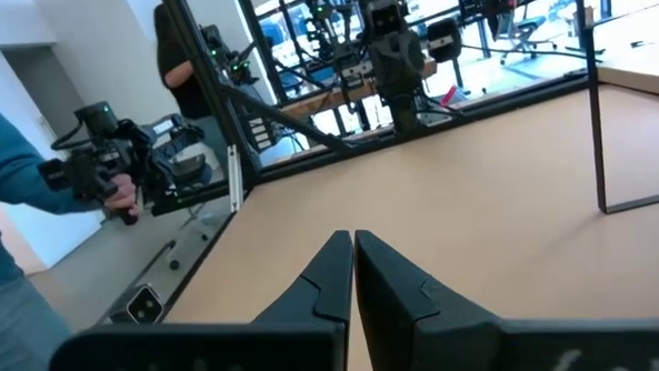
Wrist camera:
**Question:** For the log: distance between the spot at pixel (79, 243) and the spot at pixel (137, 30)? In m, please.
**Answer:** 2.49m

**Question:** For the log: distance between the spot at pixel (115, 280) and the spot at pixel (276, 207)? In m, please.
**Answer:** 3.03m

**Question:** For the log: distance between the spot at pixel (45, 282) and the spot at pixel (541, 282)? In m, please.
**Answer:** 4.56m

